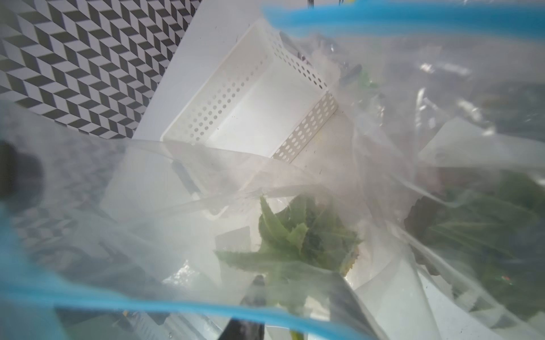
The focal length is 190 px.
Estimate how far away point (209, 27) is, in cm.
51.8
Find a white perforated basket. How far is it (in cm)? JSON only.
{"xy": [264, 104], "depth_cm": 39.1}
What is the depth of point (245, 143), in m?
0.386
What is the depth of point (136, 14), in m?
0.473
